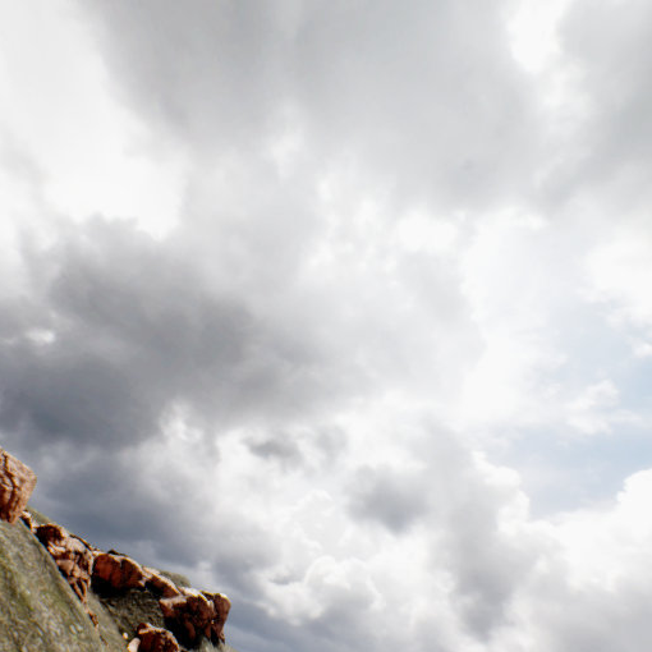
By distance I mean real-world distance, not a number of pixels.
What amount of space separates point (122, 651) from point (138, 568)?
1896 centimetres

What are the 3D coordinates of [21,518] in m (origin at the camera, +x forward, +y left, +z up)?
(49.96, 39.50, -24.99)

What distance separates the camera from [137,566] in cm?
6411

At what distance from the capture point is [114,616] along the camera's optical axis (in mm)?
54424

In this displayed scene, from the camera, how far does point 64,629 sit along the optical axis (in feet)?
119

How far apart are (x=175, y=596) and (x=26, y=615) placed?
125ft

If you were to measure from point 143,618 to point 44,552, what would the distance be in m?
22.2

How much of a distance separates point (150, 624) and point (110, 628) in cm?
734

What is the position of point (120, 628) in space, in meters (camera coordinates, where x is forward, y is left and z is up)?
(52.98, 28.50, -41.83)

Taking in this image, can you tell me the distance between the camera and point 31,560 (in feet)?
132

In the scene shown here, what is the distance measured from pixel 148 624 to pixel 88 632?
18.6 m

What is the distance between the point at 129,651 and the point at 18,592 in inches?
912

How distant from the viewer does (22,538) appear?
42.5 meters

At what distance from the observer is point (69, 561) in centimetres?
4774

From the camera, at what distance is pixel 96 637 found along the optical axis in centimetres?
4156

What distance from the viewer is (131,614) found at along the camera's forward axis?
186 feet

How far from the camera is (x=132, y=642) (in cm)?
5162

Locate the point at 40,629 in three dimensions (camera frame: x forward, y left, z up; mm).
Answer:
(32384, 24367, -25856)
